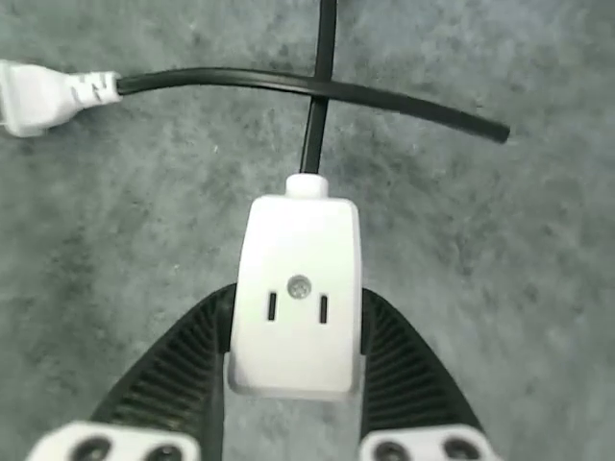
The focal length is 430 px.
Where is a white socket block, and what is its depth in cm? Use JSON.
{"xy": [295, 338], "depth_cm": 10.8}
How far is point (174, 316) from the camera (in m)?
0.17
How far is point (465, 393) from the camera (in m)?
0.18
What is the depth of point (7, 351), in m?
0.18
